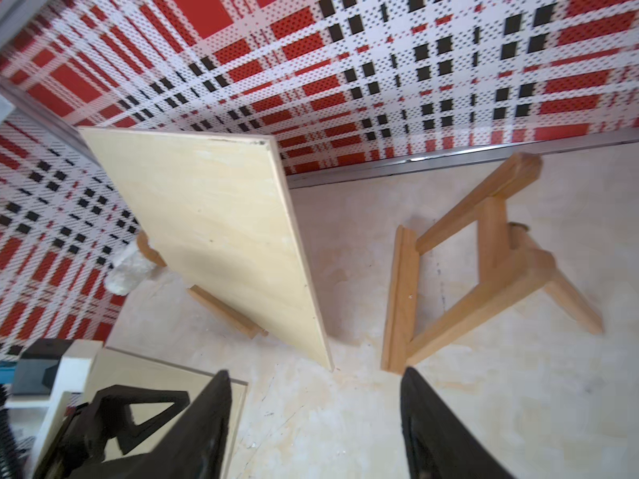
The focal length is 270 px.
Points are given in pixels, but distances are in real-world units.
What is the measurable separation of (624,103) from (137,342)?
97.1 centimetres

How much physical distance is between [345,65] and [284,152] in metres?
0.246

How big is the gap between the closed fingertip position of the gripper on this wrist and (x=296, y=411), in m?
0.370

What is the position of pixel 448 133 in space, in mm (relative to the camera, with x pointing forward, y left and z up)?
(512, -243, 187)

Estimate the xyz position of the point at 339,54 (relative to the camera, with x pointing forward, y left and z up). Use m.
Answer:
(0.415, -0.030, 0.269)

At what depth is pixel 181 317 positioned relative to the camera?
1.938ft

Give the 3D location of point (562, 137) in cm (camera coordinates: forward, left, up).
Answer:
(45.4, -40.0, 15.7)

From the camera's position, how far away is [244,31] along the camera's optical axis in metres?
0.401

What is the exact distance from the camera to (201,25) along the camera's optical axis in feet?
1.306

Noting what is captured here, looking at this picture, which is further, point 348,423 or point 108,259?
point 108,259

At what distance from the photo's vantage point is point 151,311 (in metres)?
0.637

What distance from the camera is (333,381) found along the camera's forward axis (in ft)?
1.336

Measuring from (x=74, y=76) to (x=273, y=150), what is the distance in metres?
0.601

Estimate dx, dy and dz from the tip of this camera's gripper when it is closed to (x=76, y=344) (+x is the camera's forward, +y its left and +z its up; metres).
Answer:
(0.119, 0.198, -0.032)

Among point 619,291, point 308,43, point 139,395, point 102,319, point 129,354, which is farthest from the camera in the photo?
point 102,319

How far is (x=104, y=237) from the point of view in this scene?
28.42 inches

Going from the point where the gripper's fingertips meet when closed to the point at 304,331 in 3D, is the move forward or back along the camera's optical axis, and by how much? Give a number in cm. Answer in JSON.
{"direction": "forward", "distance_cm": 24.2}

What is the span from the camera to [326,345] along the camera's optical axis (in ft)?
1.084

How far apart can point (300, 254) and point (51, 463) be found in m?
0.247

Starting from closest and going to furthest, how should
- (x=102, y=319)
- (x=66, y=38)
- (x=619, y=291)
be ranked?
(x=619, y=291)
(x=66, y=38)
(x=102, y=319)

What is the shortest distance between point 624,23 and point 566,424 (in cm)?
43.6

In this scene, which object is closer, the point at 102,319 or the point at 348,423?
the point at 348,423

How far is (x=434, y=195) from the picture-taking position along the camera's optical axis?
0.474 meters

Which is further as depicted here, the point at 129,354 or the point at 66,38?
the point at 129,354

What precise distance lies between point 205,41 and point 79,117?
0.425 meters

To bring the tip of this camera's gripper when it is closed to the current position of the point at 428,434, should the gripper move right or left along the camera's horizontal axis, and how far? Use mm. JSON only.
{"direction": "right", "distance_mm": 34}

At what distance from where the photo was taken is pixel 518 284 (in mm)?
164
